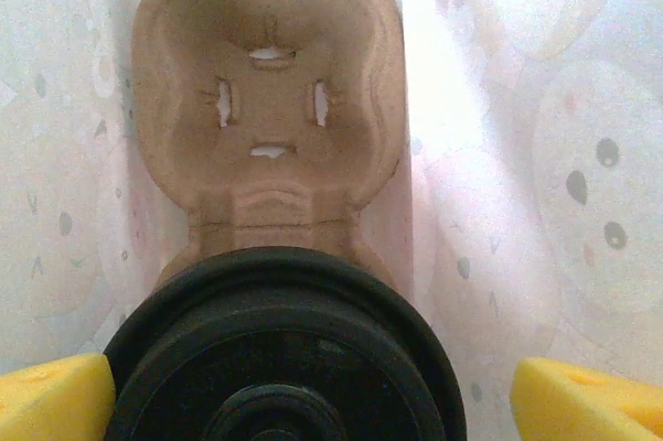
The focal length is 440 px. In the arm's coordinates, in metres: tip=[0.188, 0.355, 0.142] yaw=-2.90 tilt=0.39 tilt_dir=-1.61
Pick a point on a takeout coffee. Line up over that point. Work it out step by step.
Takeout coffee: at (277, 373)
Where the gripper would land: (311, 375)
Gap right in the image: about -0.007 m
Gap up in the image: about 0.001 m
Image right, in the arm's axes = (cos(yaw), sin(yaw)) = (cos(-2.90), sin(-2.90)) = (-0.971, -0.239)
Image up, in the arm's axes = (-sin(yaw), cos(yaw)) = (0.239, -0.971)
Move = gap right * image right + gap up * image up = -0.007 * (-0.971, -0.239) + 0.001 * (0.239, -0.971) = (0.007, 0.001) m
Goal = tip + move = (0.188, 0.355) + (0.007, 0.001) = (0.195, 0.356) m
Distance to move = sqrt(0.007^2 + 0.001^2) = 0.007 m
Lined up before moving (within 0.02 m)? 0.007 < 0.02, so yes
